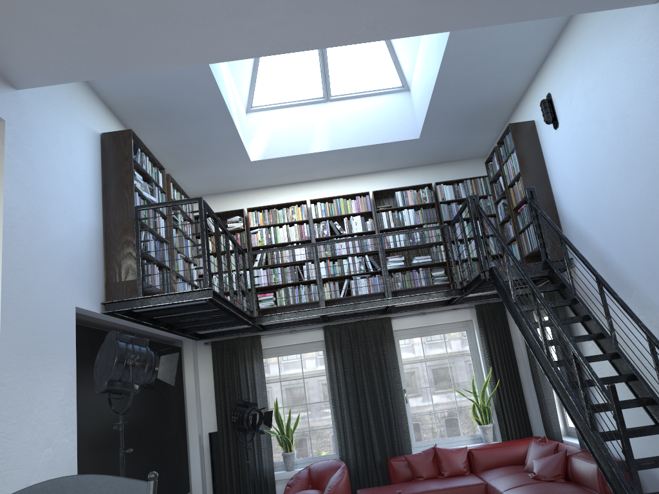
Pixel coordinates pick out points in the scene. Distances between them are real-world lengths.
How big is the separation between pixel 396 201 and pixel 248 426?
358 centimetres

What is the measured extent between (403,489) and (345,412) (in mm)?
1313

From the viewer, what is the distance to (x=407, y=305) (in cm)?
782

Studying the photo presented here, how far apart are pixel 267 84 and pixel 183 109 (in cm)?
176

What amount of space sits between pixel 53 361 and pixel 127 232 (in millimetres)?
1458

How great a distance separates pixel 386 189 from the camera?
809 cm

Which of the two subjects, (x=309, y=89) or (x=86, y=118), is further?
(x=309, y=89)

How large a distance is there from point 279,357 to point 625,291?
4.59m

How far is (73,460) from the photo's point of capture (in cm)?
402

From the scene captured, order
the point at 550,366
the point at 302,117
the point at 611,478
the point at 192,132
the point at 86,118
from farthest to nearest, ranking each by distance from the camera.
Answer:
the point at 302,117 > the point at 192,132 > the point at 86,118 > the point at 550,366 > the point at 611,478

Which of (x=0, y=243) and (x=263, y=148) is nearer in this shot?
(x=0, y=243)

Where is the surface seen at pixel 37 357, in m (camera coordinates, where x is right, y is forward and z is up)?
(-1.91, 3.74, -0.88)

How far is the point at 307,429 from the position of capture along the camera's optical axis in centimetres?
766

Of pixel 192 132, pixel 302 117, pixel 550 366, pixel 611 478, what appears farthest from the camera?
pixel 302 117

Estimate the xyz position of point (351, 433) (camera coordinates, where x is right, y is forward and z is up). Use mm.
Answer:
(280, 7418, -2721)

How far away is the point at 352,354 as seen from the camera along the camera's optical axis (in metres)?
7.67

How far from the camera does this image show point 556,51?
222 inches

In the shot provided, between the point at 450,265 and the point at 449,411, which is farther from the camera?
the point at 449,411

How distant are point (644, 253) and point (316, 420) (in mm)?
4779

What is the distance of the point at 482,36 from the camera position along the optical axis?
535 cm

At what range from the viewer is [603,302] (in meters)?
4.74

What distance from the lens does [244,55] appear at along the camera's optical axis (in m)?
3.93

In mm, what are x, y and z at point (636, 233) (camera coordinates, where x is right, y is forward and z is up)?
(2500, 4639, -73)
